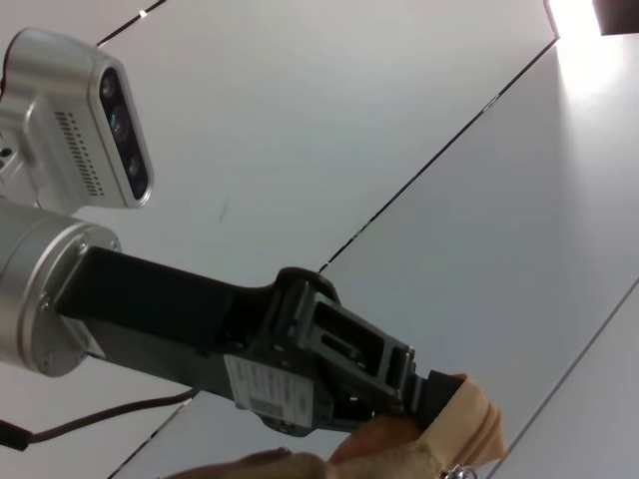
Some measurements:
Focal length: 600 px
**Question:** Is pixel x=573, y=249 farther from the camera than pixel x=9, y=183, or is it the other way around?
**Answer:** Pixel x=573, y=249

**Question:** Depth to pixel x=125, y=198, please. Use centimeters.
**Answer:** 30.0cm

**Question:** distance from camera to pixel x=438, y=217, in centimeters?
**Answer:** 77.2cm

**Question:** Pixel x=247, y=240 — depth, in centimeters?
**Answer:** 78.9cm

